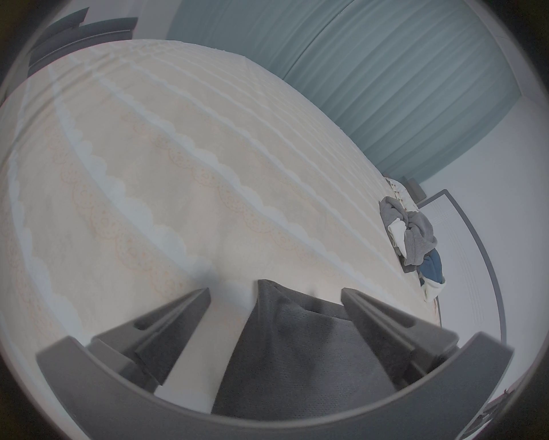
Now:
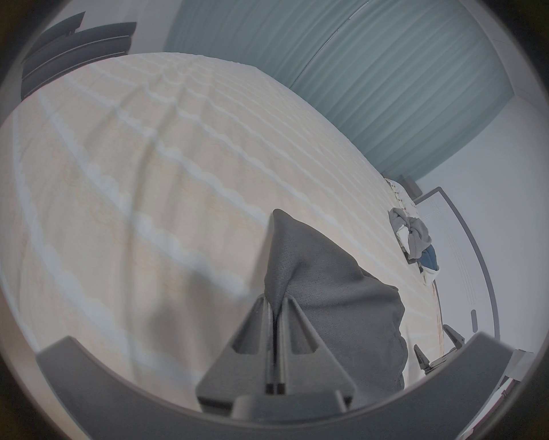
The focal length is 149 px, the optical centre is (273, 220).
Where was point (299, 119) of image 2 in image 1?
[261, 85]
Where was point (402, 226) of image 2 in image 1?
[397, 219]
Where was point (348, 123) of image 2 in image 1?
[346, 116]
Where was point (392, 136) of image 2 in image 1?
[394, 132]
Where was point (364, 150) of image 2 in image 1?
[363, 146]
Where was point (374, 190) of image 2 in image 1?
[361, 174]
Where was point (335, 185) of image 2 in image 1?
[269, 133]
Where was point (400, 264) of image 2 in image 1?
[389, 270]
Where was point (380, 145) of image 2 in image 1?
[381, 141]
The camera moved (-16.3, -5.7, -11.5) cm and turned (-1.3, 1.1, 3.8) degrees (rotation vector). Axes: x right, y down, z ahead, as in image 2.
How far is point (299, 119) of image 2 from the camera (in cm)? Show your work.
Match in image 1: (261, 85)
Lens distortion: too large to triangulate
Depth ~ 46.0 cm
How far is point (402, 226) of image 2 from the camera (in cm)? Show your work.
Match in image 1: (397, 219)
Lens distortion: too large to triangulate
Depth ~ 47.1 cm
